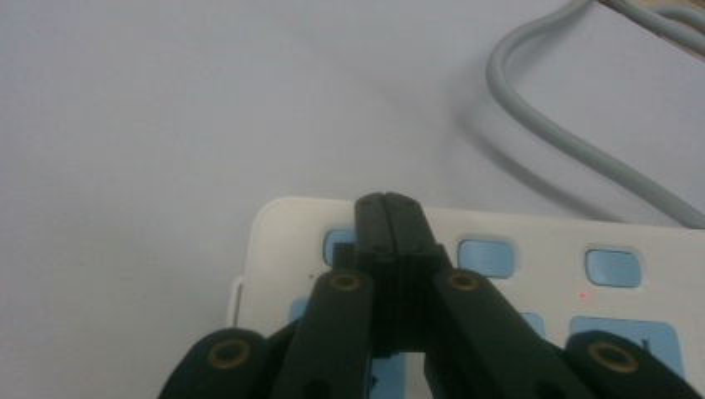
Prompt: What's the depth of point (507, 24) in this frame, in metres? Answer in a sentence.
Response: Point (507, 24) is at a depth of 0.177 m.

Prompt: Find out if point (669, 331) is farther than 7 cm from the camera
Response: yes

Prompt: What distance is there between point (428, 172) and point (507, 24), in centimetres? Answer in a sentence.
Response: The real-world distance between point (428, 172) and point (507, 24) is approximately 9.1 cm.

